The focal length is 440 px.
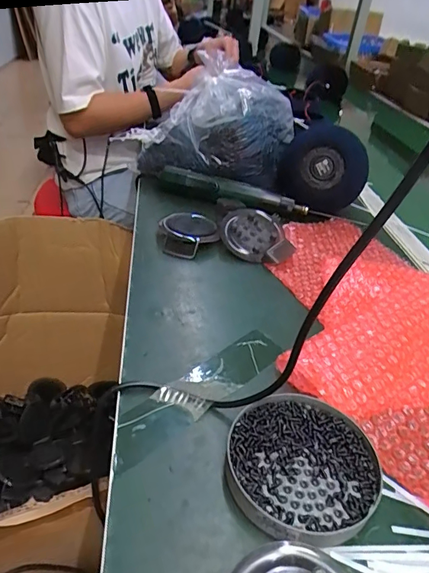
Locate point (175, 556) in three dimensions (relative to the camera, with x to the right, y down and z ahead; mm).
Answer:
(-25, 173, 281)

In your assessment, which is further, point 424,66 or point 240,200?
point 424,66

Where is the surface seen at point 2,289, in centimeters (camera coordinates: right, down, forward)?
(-43.7, 0.5, 90.1)

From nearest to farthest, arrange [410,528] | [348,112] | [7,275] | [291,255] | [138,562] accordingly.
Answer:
[138,562]
[410,528]
[291,255]
[7,275]
[348,112]

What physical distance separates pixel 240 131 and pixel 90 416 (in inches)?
27.99

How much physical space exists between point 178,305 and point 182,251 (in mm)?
110

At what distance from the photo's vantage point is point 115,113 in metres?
1.087

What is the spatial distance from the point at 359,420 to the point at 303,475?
0.075 metres

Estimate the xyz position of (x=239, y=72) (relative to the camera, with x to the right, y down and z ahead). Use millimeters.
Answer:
(42, -357, 731)

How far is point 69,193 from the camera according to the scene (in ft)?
3.901

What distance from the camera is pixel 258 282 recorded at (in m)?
0.544

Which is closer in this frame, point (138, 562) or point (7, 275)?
point (138, 562)

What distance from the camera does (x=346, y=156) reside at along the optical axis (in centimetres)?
63.9

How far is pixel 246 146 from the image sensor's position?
668 millimetres

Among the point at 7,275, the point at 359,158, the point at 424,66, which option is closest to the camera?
the point at 359,158

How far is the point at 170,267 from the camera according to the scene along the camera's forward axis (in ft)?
1.820

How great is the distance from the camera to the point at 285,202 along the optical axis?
0.675m

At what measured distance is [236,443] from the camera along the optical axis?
333 mm

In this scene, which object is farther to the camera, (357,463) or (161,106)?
(161,106)

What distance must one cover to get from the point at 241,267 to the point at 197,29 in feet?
6.196

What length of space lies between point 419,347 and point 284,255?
21.5 cm

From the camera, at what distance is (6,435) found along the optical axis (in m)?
0.965

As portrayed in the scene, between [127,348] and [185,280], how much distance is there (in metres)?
0.132
